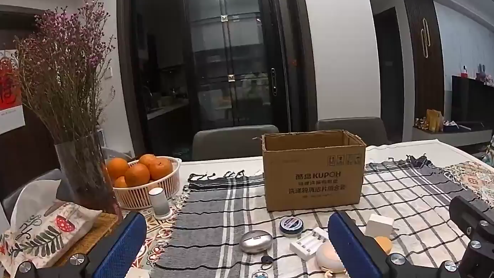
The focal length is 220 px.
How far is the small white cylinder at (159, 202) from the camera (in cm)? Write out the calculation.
Real size ≈ 8.4 cm
Endpoints: (154, 187), (165, 219)
Apparent size = √((165 - 154)² + (219 - 187)²) = 34 px
Distance from the camera = focal length · real size / apparent size = 220 · 8.4 / 34 = 54.4 cm
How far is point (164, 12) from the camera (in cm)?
196.1
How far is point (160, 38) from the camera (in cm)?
248.3
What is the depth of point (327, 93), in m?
1.563
